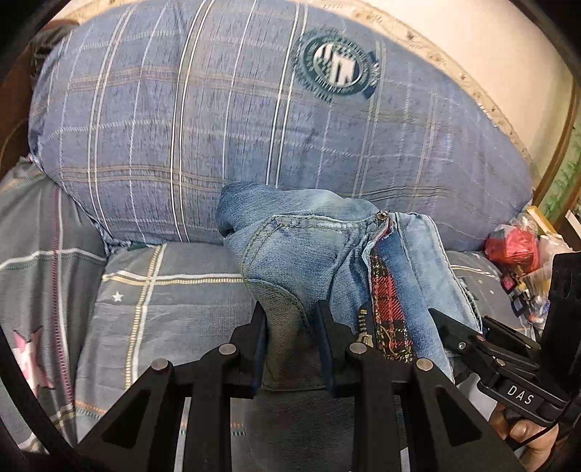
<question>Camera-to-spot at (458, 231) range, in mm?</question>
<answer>Approx. 499mm</answer>
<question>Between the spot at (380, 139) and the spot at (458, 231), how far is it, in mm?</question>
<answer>Approx. 388mm</answer>
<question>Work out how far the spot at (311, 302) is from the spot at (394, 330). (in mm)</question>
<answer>Approx. 47mm</answer>
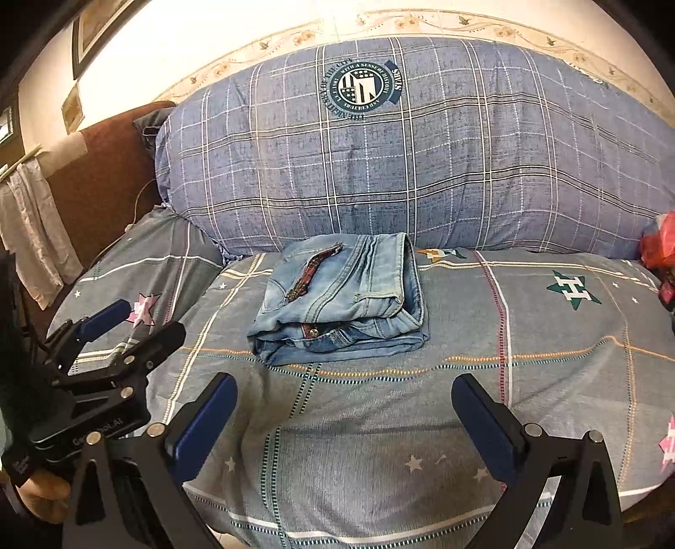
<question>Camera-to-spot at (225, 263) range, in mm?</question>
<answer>Approx. 590mm</answer>
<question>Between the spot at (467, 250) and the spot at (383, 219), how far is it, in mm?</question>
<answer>Approx. 175mm</answer>
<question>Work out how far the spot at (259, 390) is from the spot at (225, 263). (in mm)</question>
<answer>Approx. 403mm</answer>
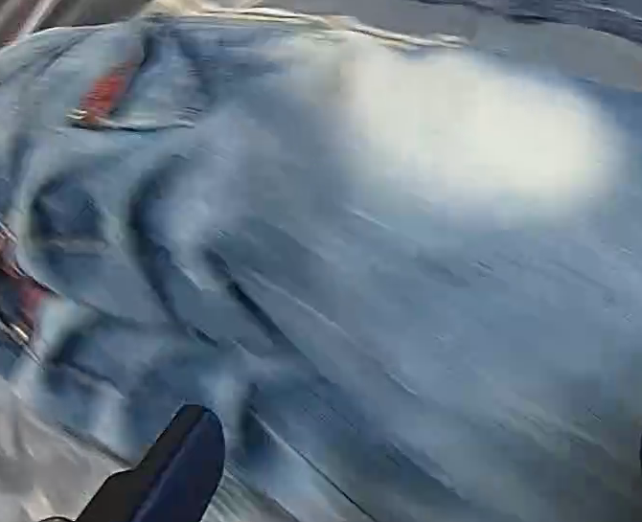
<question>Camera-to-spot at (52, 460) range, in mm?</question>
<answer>Approx. 180mm</answer>
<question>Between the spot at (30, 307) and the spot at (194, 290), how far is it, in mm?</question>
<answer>Approx. 80mm</answer>
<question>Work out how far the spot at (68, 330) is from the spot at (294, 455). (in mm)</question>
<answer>Approx. 100mm</answer>
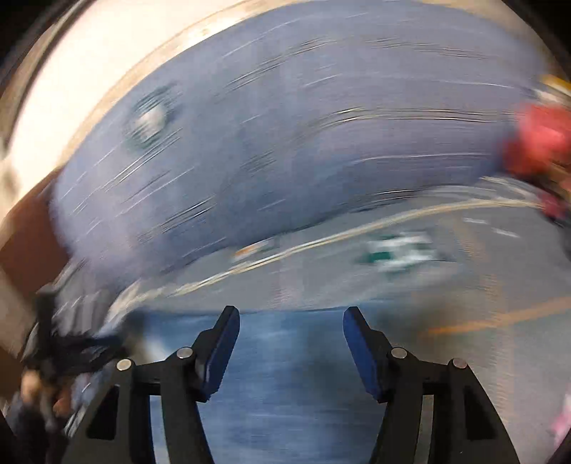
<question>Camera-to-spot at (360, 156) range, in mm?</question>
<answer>Approx. 307mm</answer>
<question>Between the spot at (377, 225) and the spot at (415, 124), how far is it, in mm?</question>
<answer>Approx. 189mm</answer>
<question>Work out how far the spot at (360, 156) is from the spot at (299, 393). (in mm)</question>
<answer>Approx. 322mm</answer>
